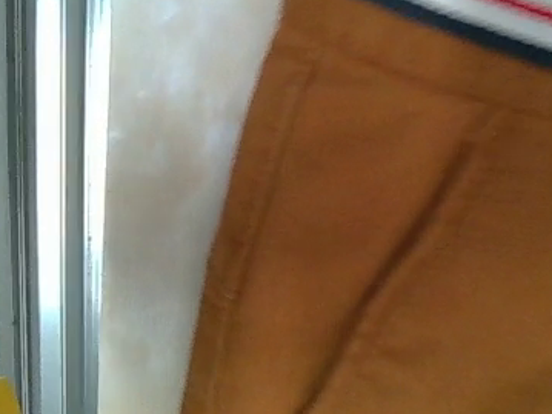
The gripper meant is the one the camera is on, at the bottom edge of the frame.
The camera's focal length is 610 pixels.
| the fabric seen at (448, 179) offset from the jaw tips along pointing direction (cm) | 6.7 |
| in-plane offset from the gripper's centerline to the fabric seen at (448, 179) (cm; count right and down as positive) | 3.1, -0.9 |
